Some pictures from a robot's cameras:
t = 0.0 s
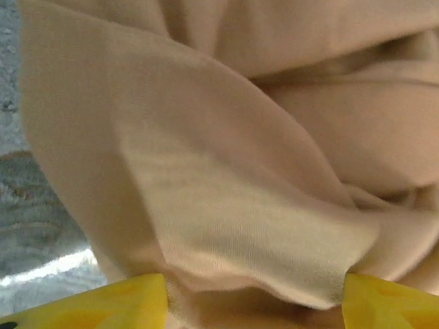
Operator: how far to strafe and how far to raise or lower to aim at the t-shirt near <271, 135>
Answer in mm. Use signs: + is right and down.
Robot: 4, -44
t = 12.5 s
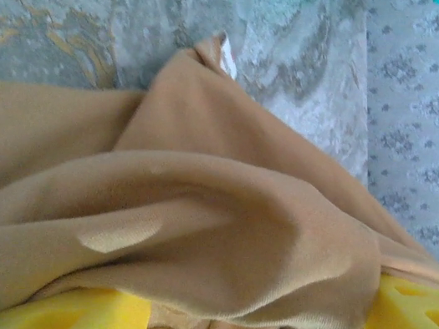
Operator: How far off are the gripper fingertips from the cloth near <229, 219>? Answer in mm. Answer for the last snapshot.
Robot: 28
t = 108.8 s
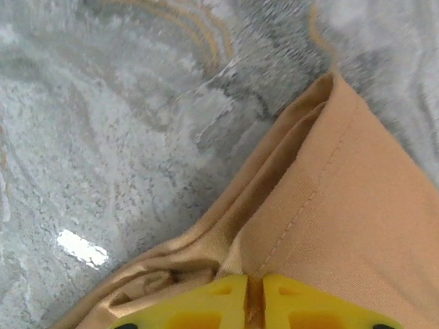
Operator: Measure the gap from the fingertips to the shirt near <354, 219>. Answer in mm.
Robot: 51
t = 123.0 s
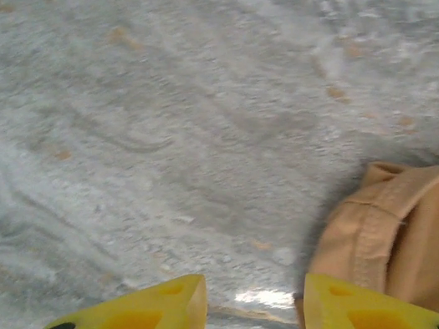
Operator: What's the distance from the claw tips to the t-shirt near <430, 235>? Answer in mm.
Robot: 89
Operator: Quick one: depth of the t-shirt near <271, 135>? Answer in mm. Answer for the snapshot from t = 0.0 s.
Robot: 82
